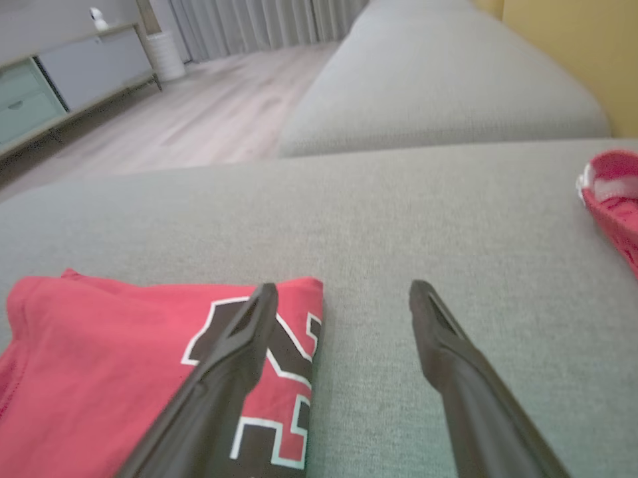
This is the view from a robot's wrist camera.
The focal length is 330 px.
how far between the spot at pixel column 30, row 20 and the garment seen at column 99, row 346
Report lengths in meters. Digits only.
2.907

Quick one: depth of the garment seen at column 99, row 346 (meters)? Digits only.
0.167

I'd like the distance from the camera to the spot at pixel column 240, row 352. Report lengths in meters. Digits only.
0.079

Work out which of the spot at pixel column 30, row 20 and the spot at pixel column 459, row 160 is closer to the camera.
spot at pixel column 459, row 160

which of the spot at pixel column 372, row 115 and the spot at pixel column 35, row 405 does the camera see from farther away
spot at pixel column 372, row 115

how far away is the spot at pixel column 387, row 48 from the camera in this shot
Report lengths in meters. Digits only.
0.842

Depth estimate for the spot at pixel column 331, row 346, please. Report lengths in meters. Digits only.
0.184

